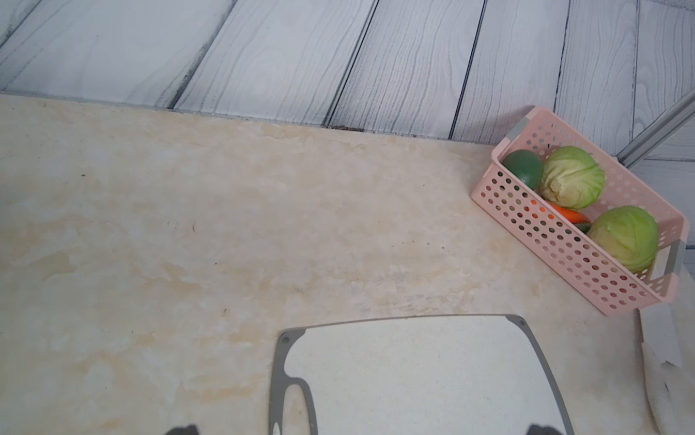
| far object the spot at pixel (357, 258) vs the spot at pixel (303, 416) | The spot at pixel (357, 258). |
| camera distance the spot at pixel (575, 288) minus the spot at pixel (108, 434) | 228 mm. |
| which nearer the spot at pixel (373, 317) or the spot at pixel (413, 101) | The spot at pixel (373, 317). |
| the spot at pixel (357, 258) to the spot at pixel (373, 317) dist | 72 mm. |
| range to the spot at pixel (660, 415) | 445 mm. |
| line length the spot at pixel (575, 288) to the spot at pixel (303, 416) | 429 mm. |
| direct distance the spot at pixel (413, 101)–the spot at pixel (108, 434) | 556 mm. |
